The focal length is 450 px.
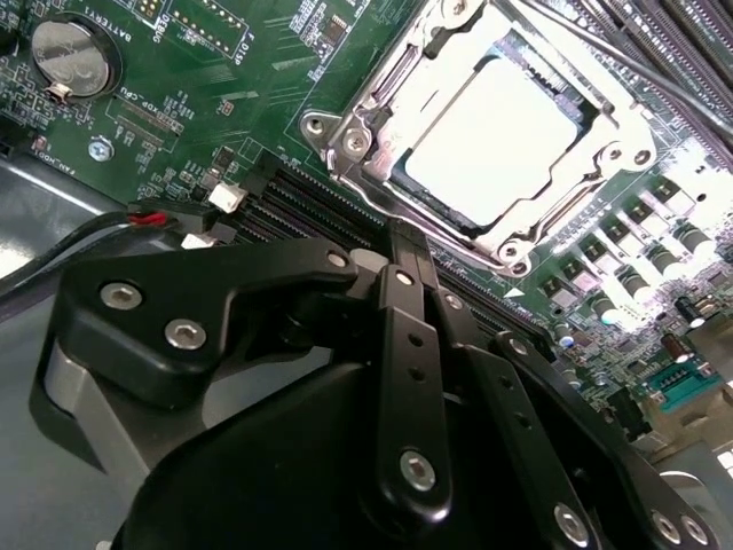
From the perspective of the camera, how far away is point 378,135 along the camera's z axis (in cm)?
13.8

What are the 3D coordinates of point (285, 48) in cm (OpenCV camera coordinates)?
(-2.3, -6.5, 13.0)

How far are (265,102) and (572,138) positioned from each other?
9.5 cm

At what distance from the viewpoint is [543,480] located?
71mm

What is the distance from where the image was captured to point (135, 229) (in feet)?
0.401

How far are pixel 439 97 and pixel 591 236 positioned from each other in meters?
0.083

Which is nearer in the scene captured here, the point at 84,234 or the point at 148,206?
the point at 84,234

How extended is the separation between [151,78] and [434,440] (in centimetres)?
12.9

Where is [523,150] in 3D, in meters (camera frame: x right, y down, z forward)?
(0.050, -0.038, 0.141)

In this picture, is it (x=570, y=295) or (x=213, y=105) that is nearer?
(x=213, y=105)

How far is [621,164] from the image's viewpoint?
5.82 inches

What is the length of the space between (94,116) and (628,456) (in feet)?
0.557

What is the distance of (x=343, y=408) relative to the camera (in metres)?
0.078

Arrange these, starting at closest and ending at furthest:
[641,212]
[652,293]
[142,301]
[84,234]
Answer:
1. [142,301]
2. [84,234]
3. [641,212]
4. [652,293]

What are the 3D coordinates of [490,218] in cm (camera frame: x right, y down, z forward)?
(4.3, -1.9, 15.6)

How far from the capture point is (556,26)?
0.127m

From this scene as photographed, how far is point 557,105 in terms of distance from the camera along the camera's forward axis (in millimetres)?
133

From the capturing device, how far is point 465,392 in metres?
0.094

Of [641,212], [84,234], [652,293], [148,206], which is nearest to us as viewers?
[84,234]

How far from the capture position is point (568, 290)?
6.95 inches

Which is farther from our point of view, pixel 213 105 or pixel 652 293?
pixel 652 293

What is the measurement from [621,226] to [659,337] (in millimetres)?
70

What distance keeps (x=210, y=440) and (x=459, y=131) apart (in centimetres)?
11.2
